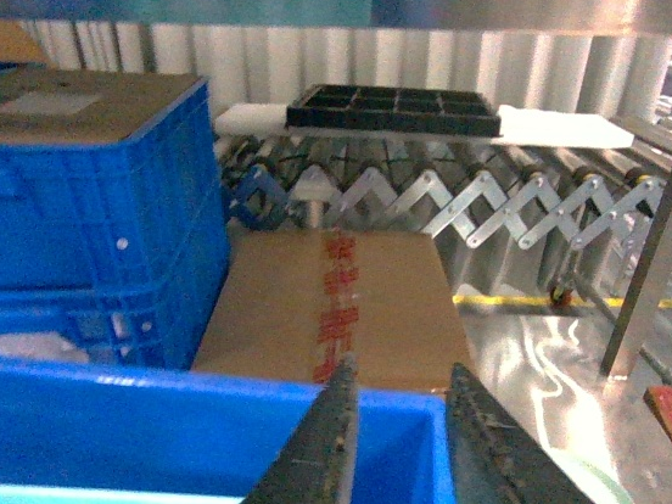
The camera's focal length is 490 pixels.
The z-distance from the camera to the spot at (331, 444) is 7.4 cm.
The distance from the camera to the spot at (631, 186) is 96.7 cm.
From the look of it, the spot at (250, 84) is 156.6 cm from the camera.
Going straight from the spot at (518, 166) to the spot at (320, 39) covers 76.6 cm.
From the spot at (631, 186) to the spot at (586, 222) it is 10.9 cm.
